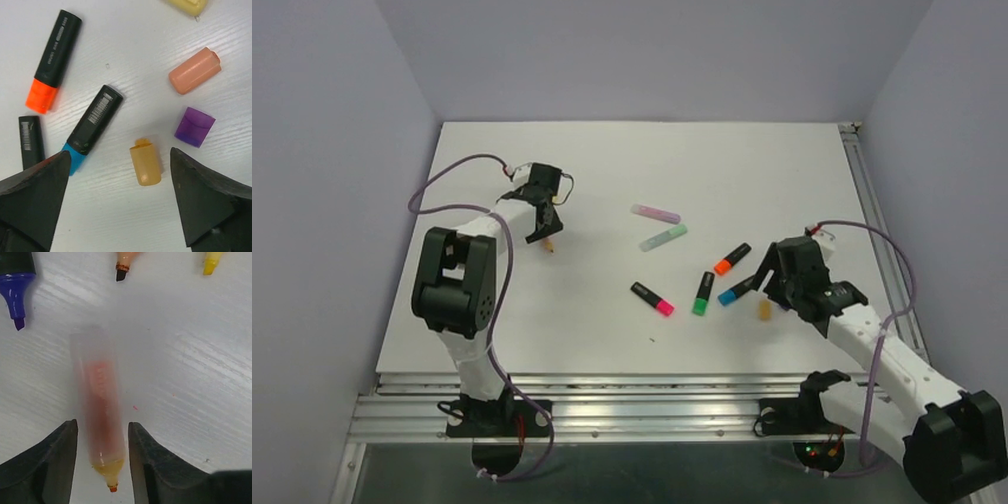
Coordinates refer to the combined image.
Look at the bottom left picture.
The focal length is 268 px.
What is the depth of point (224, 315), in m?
0.154
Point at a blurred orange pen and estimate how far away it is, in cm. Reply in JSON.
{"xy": [96, 400], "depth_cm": 16.4}
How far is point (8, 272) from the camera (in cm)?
13.2
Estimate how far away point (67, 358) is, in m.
0.159
